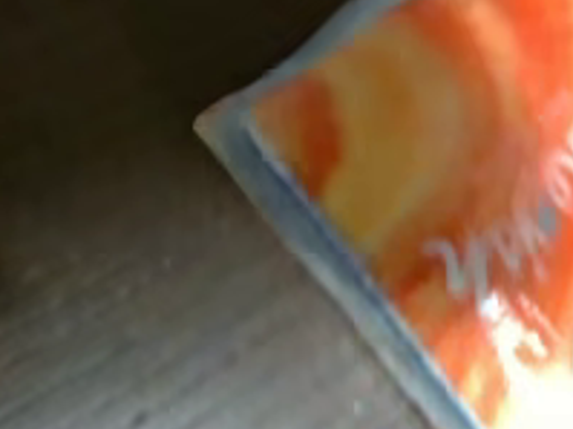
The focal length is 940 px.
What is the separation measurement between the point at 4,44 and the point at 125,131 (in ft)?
0.057

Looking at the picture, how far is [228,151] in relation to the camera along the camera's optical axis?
0.423ft

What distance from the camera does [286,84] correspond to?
0.113m

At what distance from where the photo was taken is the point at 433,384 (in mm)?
125

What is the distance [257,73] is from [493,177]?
0.040 m

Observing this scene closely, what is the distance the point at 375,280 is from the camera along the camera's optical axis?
116 mm

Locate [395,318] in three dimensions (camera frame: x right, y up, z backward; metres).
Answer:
(0.014, -0.013, -0.118)

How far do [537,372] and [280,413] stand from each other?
41 mm

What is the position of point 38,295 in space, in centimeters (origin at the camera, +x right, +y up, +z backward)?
(-3.0, -1.0, -13.3)

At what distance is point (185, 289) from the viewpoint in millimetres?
139

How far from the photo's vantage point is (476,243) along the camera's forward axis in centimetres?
11.7

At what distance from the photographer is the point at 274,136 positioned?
0.112 meters

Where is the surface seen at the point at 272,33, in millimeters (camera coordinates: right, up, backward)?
(-1, 26, -140)

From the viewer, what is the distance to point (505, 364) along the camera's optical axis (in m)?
0.121

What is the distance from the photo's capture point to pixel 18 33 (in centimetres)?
13.0
